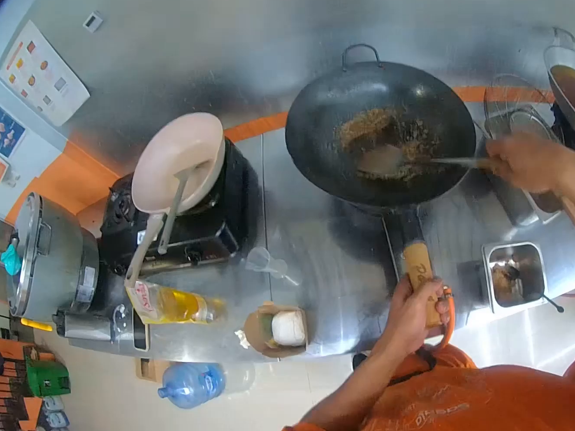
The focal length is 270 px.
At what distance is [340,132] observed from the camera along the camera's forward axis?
0.608 meters

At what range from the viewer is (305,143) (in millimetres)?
543

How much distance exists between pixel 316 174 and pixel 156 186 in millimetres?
427

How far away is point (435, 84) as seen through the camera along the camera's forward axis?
503 mm

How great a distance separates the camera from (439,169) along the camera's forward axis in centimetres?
49.5

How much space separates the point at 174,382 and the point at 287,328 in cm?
110.5

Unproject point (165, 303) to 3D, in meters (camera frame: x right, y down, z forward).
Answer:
(-0.303, 0.201, 0.573)

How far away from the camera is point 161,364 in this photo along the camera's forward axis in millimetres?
1316

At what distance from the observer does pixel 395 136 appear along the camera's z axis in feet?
1.908

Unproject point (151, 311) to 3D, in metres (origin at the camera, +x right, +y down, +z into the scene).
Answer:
(-0.317, 0.204, 0.518)

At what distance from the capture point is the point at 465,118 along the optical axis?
1.480 feet

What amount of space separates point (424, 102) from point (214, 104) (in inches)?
26.74

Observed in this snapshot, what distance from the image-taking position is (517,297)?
45.1 centimetres

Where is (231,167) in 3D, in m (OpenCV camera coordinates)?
(-0.158, -0.133, 0.732)

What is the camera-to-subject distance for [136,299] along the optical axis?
19.74 inches

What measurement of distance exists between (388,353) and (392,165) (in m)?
0.397
